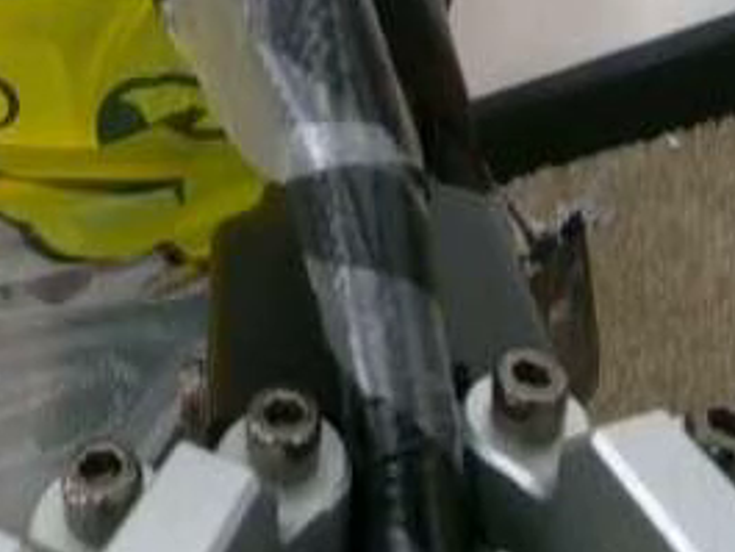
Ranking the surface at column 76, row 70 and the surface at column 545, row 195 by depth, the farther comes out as the surface at column 545, row 195.
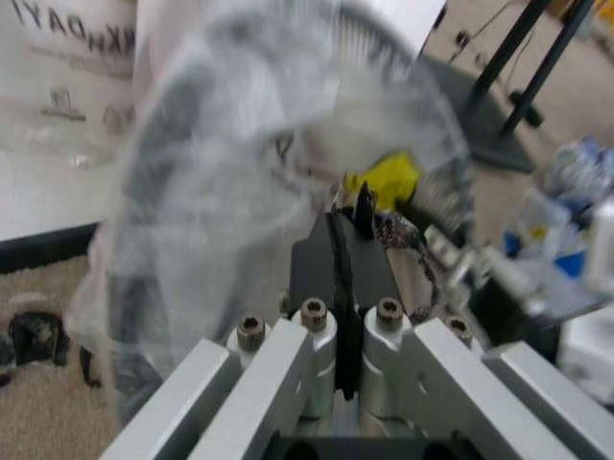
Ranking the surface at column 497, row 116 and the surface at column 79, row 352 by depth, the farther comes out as the surface at column 497, row 116.
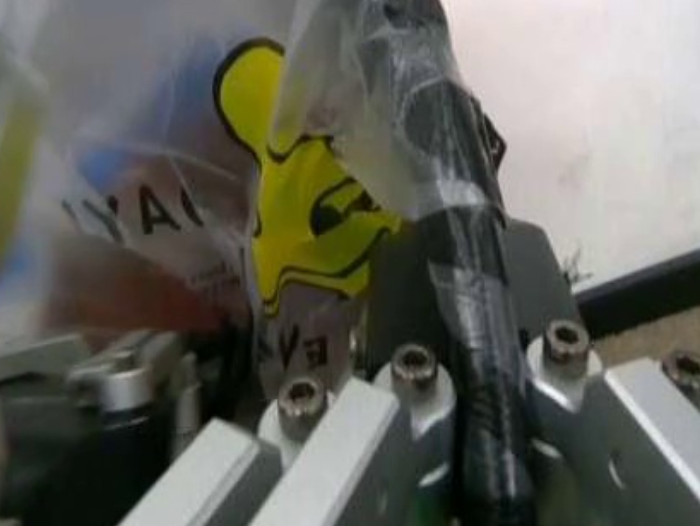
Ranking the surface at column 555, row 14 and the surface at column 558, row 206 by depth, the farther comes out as the surface at column 558, row 206.
